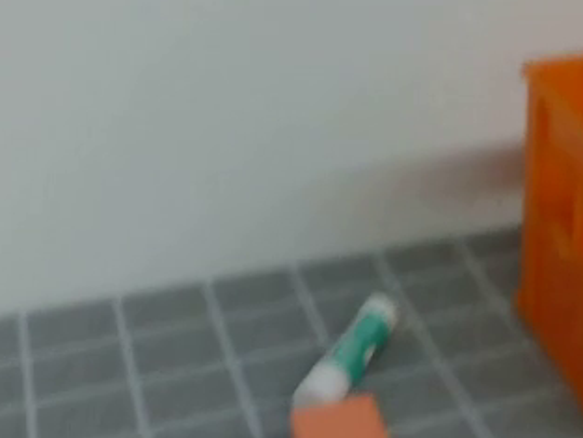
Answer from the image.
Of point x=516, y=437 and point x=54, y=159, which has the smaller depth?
point x=516, y=437
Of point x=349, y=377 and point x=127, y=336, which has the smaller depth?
point x=349, y=377
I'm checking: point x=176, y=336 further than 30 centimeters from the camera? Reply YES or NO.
YES.
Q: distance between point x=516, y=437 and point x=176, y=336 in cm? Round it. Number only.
20
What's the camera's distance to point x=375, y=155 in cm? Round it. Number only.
65
